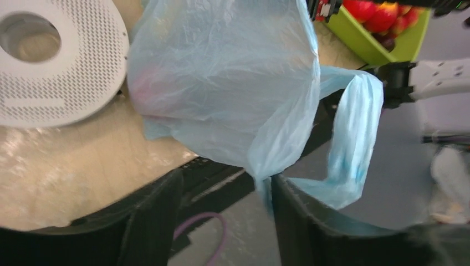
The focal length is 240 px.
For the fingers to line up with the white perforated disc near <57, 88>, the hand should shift 8 inches left.
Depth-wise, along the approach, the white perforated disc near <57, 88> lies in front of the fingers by 5 inches.
